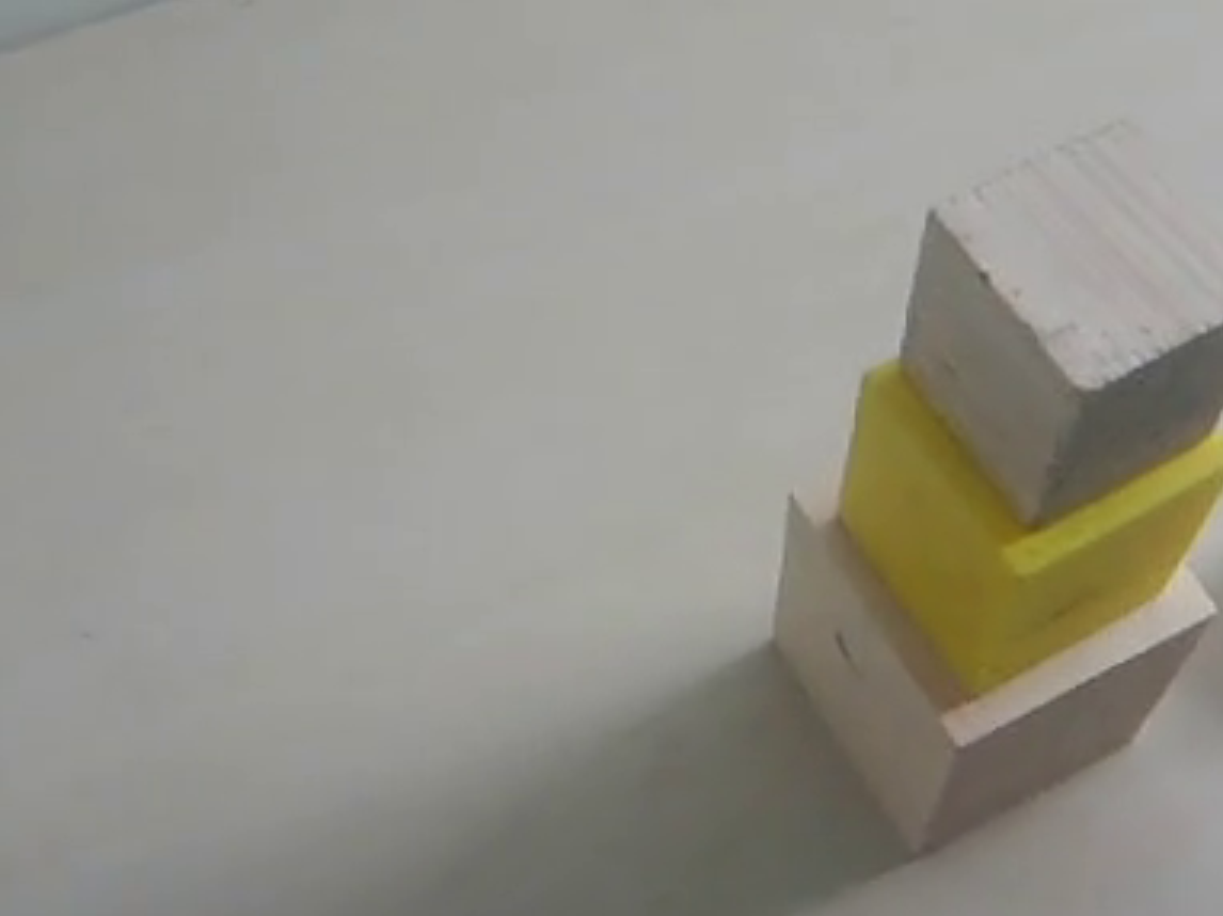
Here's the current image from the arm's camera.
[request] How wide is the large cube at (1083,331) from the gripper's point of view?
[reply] About 2.4 inches across.
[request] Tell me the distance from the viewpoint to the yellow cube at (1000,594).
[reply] Roughly 13.1 inches from the viewpoint.
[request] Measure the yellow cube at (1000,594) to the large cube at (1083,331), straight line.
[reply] Roughly 2.6 inches in a straight line.
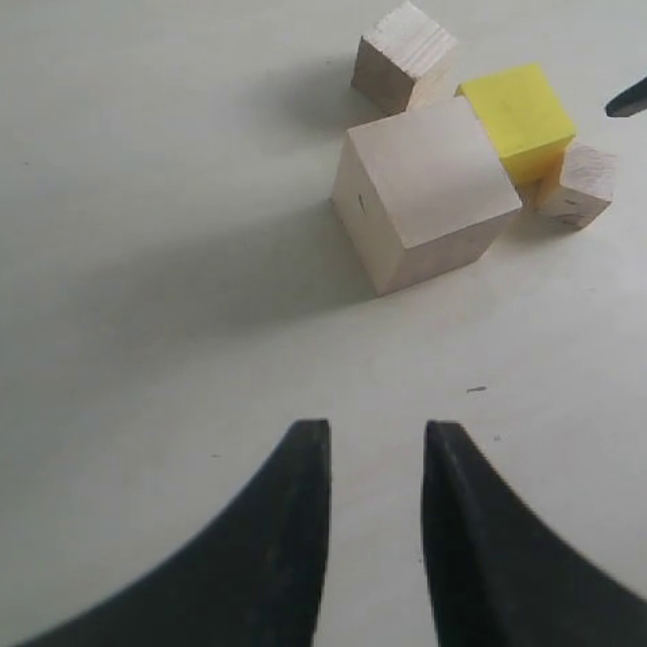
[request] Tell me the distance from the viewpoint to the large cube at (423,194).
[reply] Roughly 14.7 inches from the viewpoint.
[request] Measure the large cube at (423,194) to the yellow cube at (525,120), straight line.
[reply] Roughly 4.1 inches in a straight line.
